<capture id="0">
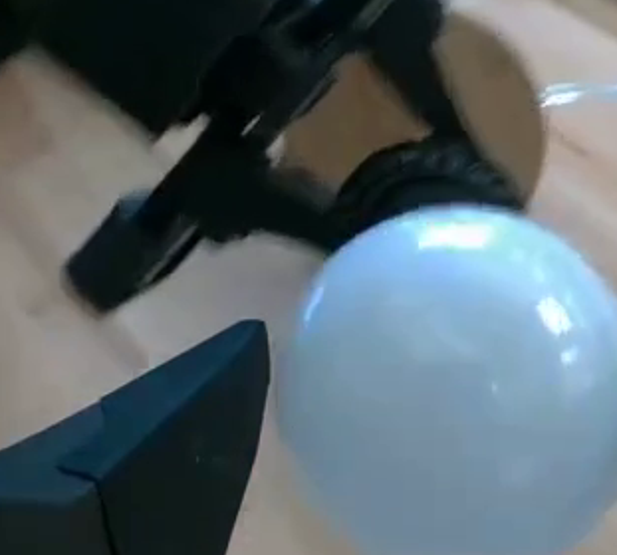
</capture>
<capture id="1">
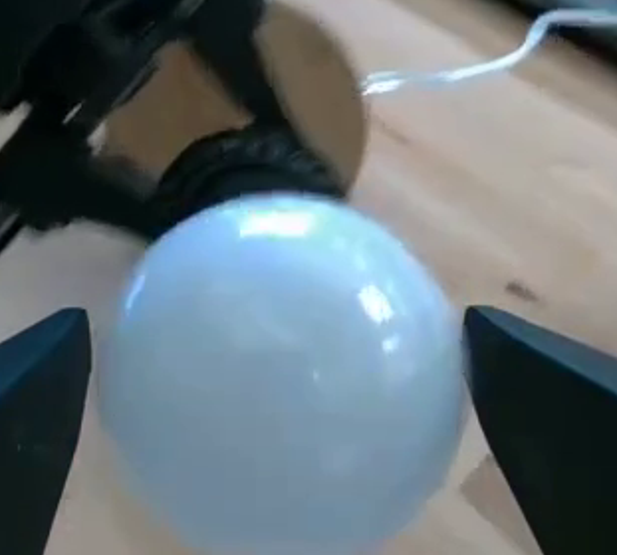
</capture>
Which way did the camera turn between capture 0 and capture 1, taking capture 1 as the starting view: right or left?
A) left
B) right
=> A)
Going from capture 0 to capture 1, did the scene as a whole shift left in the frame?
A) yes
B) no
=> A)
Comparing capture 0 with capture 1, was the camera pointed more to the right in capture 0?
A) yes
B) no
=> B)
